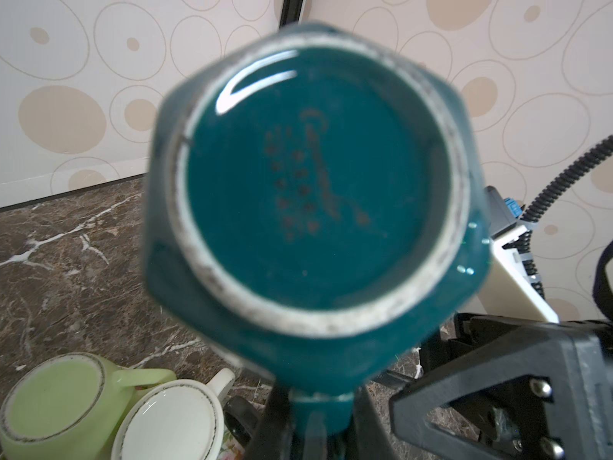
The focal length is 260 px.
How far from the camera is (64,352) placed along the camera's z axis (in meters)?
0.306

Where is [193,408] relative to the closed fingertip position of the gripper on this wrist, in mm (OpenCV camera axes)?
(-103, 97, 139)

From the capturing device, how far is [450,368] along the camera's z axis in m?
0.119

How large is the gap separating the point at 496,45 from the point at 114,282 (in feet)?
2.177

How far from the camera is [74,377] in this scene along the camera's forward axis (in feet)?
0.686

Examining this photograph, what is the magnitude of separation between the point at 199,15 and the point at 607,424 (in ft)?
2.136

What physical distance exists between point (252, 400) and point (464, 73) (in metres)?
0.572

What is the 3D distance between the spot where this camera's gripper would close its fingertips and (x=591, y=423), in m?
0.110

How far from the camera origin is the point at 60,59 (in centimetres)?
38.2

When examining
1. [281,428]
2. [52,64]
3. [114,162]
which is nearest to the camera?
[281,428]

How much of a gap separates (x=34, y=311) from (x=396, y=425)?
0.426 meters

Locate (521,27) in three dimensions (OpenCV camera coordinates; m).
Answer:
(0.319, -0.281, 0.367)

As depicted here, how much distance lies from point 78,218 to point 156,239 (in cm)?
49.2

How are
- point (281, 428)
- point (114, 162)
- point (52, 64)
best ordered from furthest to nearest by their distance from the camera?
point (114, 162) > point (52, 64) > point (281, 428)

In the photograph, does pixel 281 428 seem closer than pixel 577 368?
Yes

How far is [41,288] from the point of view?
0.345m

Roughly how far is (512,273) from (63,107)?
1.971 feet

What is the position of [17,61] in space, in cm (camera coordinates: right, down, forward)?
(-38.2, -20.9, 35.6)

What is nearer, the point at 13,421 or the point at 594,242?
the point at 13,421

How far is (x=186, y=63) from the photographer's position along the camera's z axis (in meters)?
0.504

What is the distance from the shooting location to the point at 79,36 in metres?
0.382

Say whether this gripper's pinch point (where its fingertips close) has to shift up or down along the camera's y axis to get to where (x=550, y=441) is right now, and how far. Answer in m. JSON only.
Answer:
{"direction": "down", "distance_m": 0.030}

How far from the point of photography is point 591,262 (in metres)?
0.412

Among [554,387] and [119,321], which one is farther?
[119,321]

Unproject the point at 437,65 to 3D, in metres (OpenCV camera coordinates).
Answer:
(0.234, -0.274, 0.448)

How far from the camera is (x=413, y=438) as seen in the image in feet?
0.372

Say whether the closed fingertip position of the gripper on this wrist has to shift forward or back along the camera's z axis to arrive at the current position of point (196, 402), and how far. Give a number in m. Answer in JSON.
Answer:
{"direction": "forward", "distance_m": 0.142}
